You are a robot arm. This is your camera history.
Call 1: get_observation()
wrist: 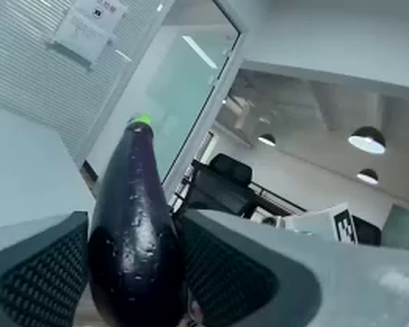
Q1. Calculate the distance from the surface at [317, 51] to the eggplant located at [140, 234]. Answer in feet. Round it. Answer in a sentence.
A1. The Euclidean distance from the surface at [317, 51] to the eggplant located at [140, 234] measures 8ft.

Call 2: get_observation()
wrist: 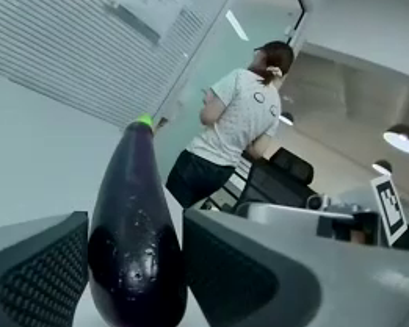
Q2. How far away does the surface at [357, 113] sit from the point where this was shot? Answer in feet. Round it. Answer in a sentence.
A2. The camera sees the surface at [357, 113] at a depth of 17ft.

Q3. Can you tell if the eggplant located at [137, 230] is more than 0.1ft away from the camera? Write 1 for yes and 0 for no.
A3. 1

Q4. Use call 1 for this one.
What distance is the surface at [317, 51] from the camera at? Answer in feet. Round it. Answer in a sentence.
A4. From where the picture was taken, the surface at [317, 51] is about 6ft away.

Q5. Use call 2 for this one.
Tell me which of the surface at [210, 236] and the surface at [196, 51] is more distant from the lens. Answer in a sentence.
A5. Of the surface at [210, 236] and the surface at [196, 51], the more remote from the camera is the surface at [196, 51].

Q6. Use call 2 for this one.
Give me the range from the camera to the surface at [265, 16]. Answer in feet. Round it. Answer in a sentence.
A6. The camera sees the surface at [265, 16] at a depth of 6ft.

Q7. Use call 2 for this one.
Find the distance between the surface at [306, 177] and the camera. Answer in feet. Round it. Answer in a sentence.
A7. The distance from the camera to the surface at [306, 177] is 6ft.

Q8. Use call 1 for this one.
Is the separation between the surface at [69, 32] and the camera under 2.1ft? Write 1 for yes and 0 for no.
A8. 0

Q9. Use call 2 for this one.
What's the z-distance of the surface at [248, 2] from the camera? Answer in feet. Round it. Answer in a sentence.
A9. Along the camera's viewing axis, the surface at [248, 2] is 5ft out.

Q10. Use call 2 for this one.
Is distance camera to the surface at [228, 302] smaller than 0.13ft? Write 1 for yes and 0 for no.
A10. 0

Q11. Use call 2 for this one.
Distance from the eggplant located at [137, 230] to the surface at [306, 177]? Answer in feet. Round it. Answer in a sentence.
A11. The surface at [306, 177] and the eggplant located at [137, 230] sit about 6ft from each other.

